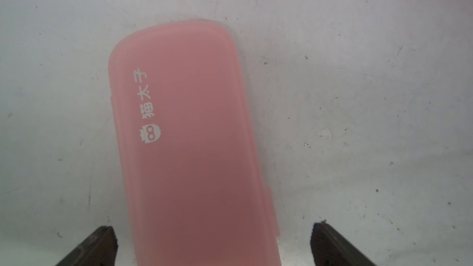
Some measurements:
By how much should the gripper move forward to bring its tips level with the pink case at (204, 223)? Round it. 0.02 meters
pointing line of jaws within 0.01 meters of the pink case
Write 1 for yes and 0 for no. 0
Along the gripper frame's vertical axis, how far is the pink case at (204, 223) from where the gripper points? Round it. 0.02 meters down
